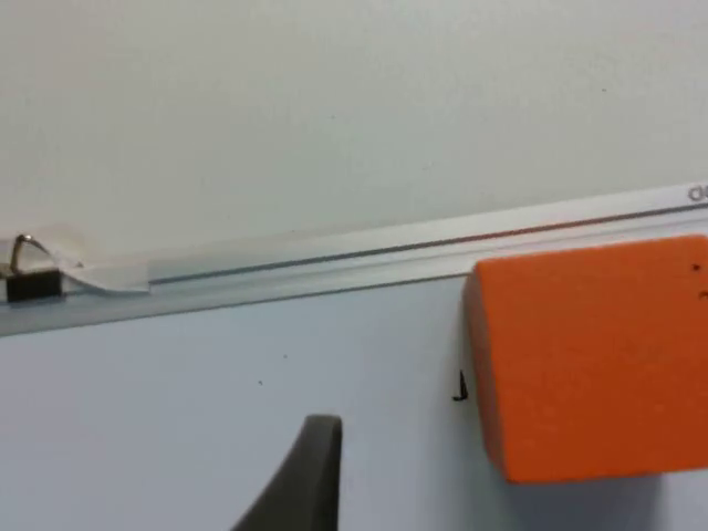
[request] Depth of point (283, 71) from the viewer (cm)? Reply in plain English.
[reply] Somewhere near 21.5 centimetres.
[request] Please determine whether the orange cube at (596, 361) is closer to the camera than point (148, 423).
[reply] yes
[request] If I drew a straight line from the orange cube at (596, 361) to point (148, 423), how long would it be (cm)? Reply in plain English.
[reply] Approximately 13.0 centimetres.
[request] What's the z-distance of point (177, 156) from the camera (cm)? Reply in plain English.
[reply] That's 21.5 centimetres.
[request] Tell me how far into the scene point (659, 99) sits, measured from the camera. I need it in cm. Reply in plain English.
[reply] Roughly 20.5 centimetres.
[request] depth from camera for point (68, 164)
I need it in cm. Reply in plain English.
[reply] 21.8 centimetres.
